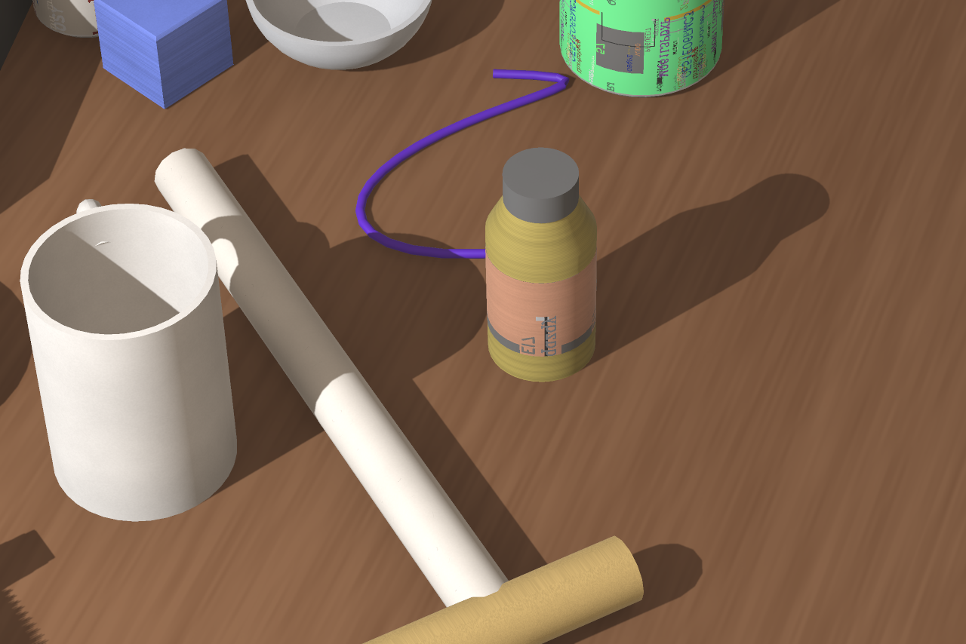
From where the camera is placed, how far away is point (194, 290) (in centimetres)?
116.1

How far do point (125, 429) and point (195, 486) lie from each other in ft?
0.160

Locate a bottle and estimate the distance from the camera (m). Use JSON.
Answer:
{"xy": [541, 269], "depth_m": 1.170}

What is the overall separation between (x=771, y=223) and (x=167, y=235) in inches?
10.98

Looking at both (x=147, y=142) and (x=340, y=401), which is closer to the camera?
(x=340, y=401)

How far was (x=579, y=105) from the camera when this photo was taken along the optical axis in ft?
4.385

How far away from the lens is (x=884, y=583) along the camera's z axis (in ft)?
3.731

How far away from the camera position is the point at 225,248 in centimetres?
124.1

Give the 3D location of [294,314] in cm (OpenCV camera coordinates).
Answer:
(-7.7, -0.3, 121.0)

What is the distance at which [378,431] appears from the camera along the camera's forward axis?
116.3 cm

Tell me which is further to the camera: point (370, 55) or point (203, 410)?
point (370, 55)

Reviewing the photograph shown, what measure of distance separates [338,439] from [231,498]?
4.9cm

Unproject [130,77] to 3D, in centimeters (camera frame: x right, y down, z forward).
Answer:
(-15.9, -11.1, 134.4)

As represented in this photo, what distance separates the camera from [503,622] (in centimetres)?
109.6

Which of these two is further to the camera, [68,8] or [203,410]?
[68,8]

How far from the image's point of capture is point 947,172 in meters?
1.300

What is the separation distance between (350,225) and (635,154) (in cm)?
13.2

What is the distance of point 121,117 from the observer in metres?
1.336
